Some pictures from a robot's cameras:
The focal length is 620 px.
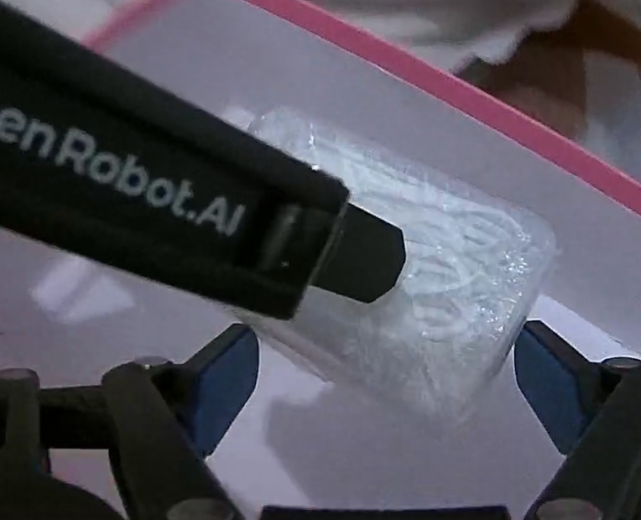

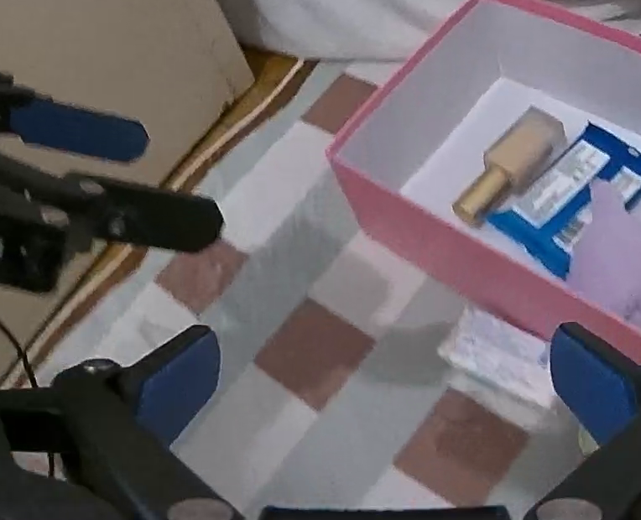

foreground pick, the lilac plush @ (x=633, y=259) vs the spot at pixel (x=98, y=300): The lilac plush @ (x=633, y=259)
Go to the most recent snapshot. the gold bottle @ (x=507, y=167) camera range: 44.9 cm
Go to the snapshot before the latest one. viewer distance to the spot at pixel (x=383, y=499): 25.9 cm
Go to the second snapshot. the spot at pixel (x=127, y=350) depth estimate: 51.2 cm
